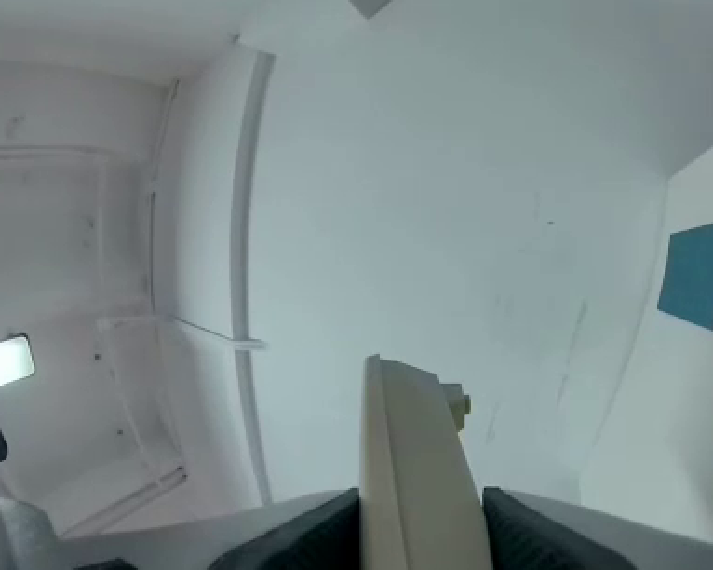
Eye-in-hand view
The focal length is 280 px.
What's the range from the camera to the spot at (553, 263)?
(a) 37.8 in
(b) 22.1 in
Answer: b
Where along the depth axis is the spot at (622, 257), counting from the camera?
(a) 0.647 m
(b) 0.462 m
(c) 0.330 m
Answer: b
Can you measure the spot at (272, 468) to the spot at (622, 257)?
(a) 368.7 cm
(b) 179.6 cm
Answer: b
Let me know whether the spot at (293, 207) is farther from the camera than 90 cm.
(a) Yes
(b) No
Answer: a
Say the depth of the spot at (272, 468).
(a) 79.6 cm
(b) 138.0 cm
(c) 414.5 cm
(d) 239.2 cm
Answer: b
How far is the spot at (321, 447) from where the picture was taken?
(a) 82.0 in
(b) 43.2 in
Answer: b
